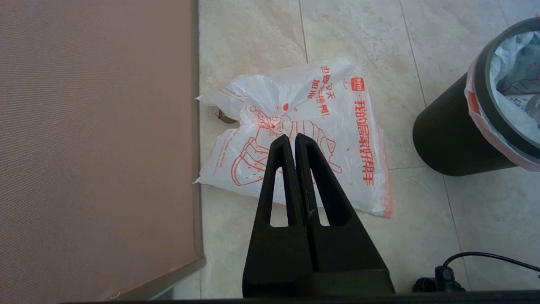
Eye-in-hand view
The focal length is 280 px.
| less depth (the spot at pixel 19,14 vs the small round black plastic bin located at 447,135) | the spot at pixel 19,14 |
| less depth (the spot at pixel 227,144 vs the spot at pixel 93,133) | the spot at pixel 93,133 |
| less depth (the spot at pixel 525,87 vs the spot at pixel 26,104) | the spot at pixel 26,104 |
| the spot at pixel 195,150 depth (from camera) | 66 centimetres |
